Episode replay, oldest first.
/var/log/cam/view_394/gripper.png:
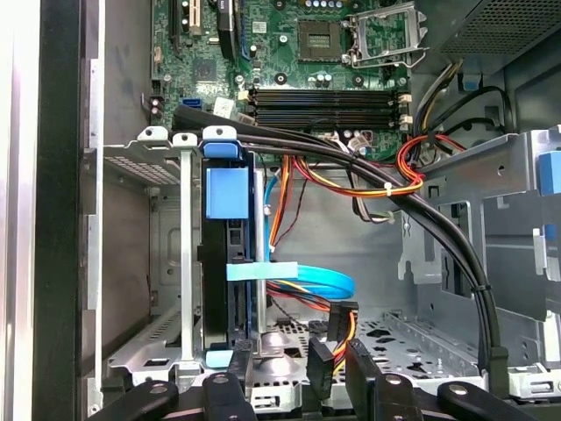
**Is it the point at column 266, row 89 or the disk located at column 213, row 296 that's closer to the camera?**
the disk located at column 213, row 296

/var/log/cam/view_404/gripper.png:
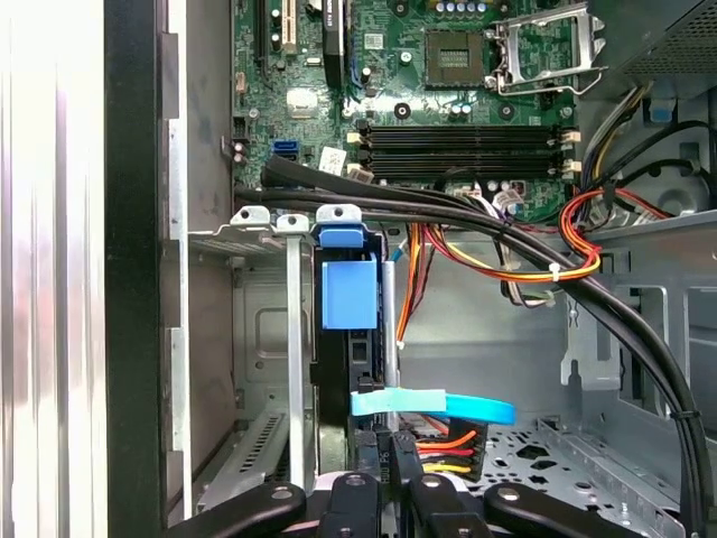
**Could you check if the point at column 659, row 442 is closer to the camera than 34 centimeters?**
yes

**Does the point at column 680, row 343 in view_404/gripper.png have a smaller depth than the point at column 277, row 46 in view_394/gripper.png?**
yes

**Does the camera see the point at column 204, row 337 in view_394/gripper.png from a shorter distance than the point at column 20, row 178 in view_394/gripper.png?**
yes

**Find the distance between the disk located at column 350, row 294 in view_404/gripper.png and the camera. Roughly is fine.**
17 centimeters

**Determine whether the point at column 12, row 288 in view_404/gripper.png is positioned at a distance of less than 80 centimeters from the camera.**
yes

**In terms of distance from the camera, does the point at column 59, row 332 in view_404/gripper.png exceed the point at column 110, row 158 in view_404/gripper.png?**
yes

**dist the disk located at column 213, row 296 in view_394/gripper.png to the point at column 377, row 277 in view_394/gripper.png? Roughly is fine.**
21 centimeters

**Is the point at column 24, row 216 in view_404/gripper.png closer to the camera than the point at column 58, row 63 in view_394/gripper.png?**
no

